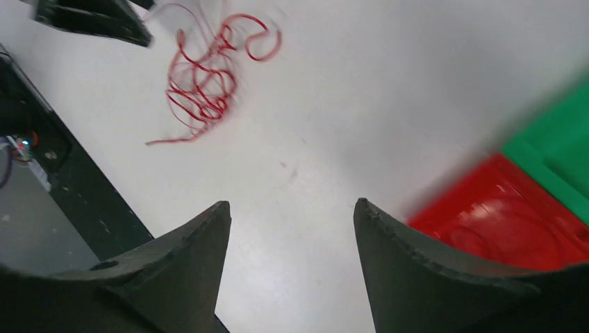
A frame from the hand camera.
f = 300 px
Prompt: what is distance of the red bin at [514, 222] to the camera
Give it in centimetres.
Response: about 23.6 cm

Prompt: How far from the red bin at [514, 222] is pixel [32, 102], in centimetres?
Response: about 63.6 cm

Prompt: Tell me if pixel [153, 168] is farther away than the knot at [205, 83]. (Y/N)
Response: Y

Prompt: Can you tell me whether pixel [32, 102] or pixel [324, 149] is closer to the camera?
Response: pixel [324, 149]

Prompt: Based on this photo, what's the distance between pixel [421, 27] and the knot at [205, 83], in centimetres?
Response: about 23.0 cm

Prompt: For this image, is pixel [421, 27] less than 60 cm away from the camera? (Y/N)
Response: Y

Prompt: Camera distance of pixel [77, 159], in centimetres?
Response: about 45.6 cm

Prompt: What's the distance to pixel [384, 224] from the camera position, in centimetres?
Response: about 10.5 cm

